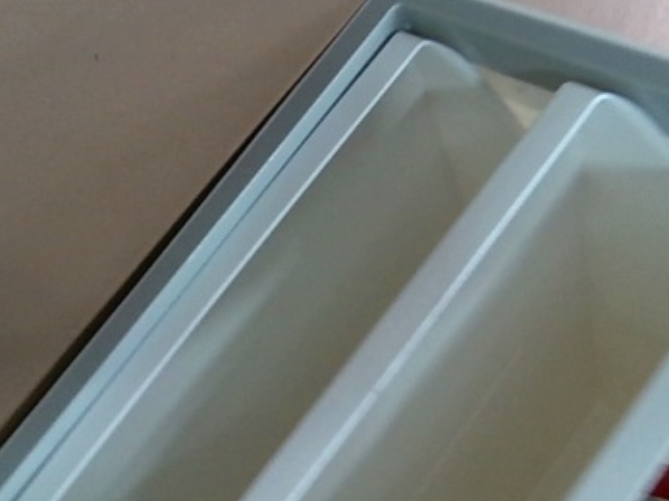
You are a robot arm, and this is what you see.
Input: Quick one: the spot at <107, 31> or the spot at <108, 432>, which is farther out from the camera? Answer in JSON.
Output: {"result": "spot at <108, 432>"}
Input: Is the spot at <560, 147> in excess of 0.32 metres from the lens? Answer in JSON.
Output: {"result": false}
Input: The spot at <583, 81> is how far from the camera, in m? Answer in JSON.
Output: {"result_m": 0.231}
Input: How far into the scene is the spot at <604, 128>, counting from the camera, in m? Answer in JSON.
Output: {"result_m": 0.231}
Input: Please report the distance between the lens and the spot at <120, 340>. I need it in m. Answer in JSON.
Output: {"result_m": 0.228}
